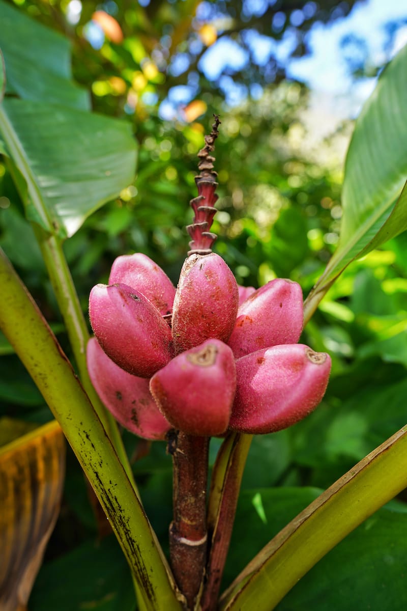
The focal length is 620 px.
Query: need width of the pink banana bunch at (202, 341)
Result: ~15.0 centimeters
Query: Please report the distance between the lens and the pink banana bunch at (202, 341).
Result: ~40.1 centimeters
